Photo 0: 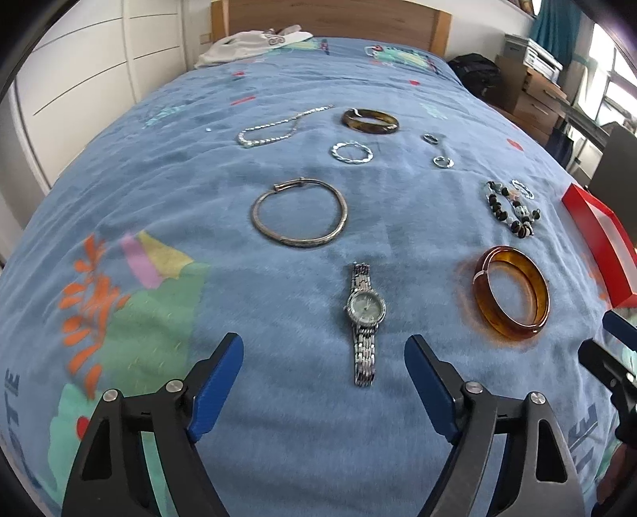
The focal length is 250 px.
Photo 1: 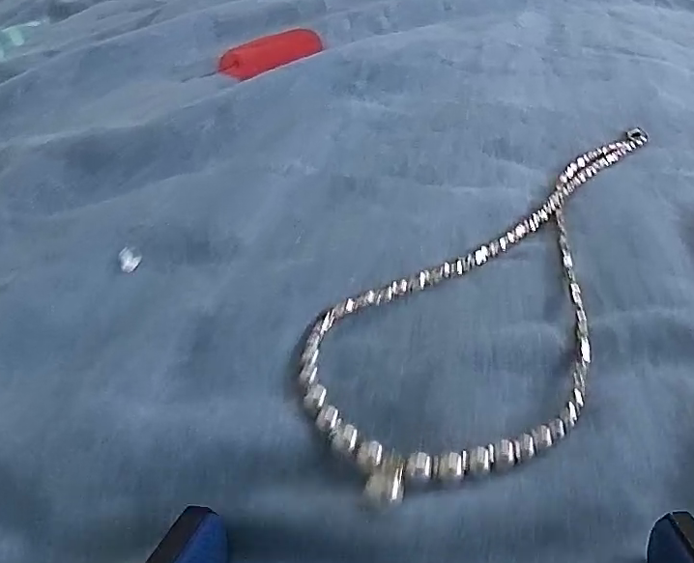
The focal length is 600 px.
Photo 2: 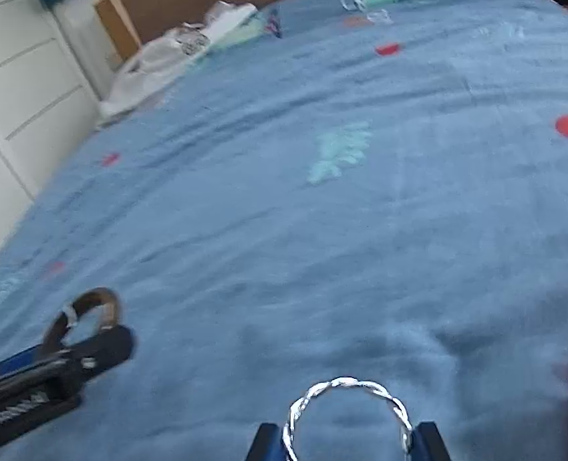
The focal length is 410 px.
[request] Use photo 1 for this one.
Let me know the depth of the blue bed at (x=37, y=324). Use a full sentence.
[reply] From where the picture was taken, the blue bed at (x=37, y=324) is about 5.4 inches away.
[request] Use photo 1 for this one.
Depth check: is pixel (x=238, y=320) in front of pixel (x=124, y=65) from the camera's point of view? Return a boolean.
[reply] true
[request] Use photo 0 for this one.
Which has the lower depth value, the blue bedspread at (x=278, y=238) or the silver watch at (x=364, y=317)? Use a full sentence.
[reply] Of the blue bedspread at (x=278, y=238) and the silver watch at (x=364, y=317), the one in front from the camera's view is the silver watch.
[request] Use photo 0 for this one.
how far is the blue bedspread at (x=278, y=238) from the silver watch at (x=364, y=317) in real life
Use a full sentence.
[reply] Taking depth into account, the silver watch at (x=364, y=317) and the blue bedspread at (x=278, y=238) are 3.0 inches apart.
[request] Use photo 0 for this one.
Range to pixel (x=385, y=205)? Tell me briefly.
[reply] Pixel (x=385, y=205) lies at roughly 7.2 inches from the camera.
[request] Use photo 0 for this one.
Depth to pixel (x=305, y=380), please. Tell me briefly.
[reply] The camera is separated from pixel (x=305, y=380) by 4.5 inches.
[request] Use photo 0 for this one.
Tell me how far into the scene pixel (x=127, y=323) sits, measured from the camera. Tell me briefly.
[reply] The distance between the lens and pixel (x=127, y=323) is 4.7 inches.
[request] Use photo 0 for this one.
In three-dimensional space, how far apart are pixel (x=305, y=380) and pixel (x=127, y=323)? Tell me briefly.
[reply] Straight-line distance, pixel (x=305, y=380) to pixel (x=127, y=323): 4.8 inches.
